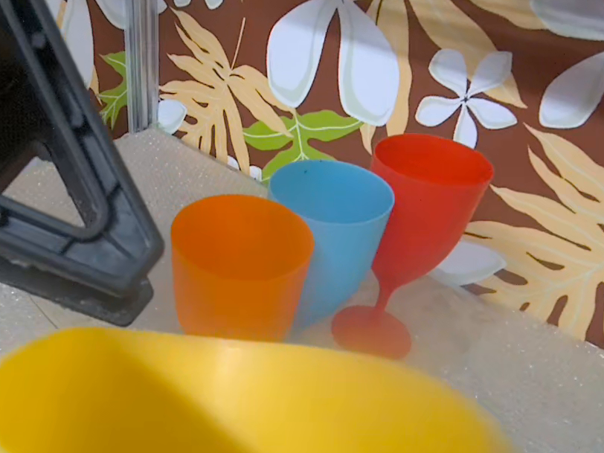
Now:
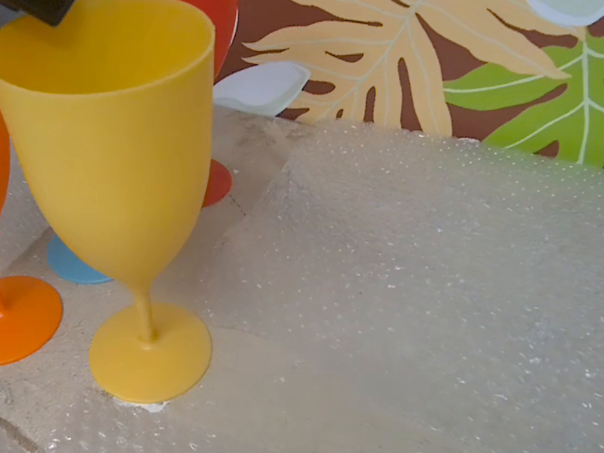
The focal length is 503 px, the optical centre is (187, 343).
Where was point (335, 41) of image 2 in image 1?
[539, 247]
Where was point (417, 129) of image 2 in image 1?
[601, 346]
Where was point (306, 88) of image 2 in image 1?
[498, 274]
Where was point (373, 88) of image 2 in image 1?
[565, 297]
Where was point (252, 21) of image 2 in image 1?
[464, 206]
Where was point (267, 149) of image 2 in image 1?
[450, 325]
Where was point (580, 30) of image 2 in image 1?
out of view
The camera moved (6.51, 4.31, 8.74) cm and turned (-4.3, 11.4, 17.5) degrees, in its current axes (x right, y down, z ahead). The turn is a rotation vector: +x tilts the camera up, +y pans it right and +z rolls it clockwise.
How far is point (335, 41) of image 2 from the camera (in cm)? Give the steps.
In image 1: (539, 247)
Lens distortion: small, but non-square pixels can throw off triangulation
Depth by eye ≈ 45.8 cm
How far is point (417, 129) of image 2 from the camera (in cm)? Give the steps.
In image 1: (601, 346)
Lens distortion: small, but non-square pixels can throw off triangulation
Depth by eye ≈ 47.5 cm
